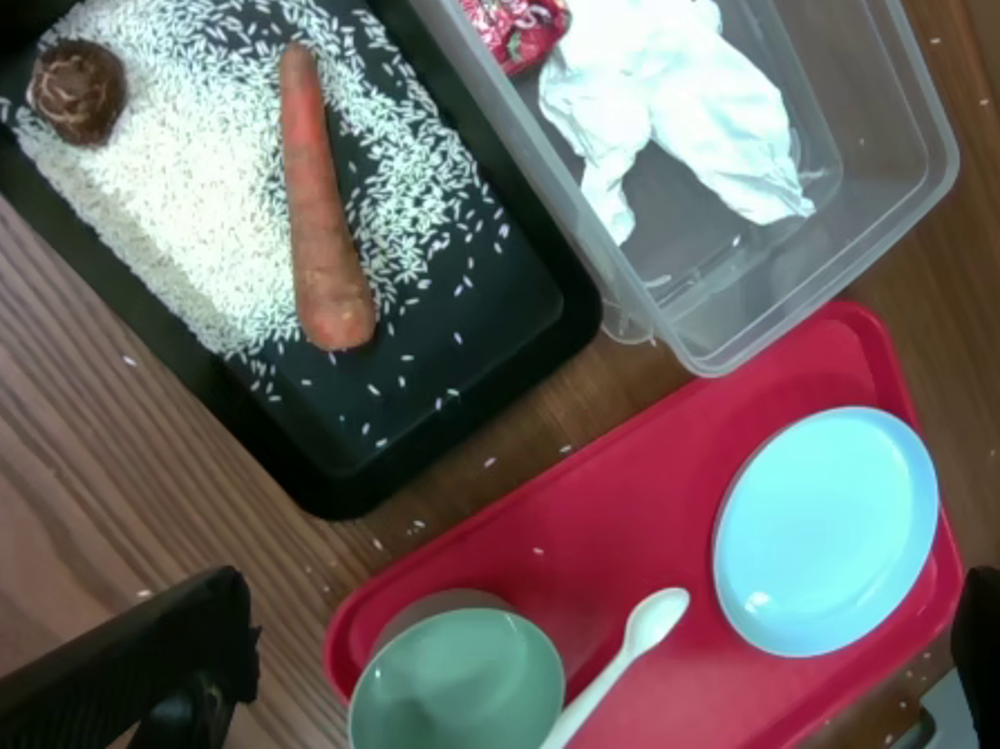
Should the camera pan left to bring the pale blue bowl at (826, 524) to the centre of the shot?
No

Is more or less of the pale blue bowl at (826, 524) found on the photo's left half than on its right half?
Less

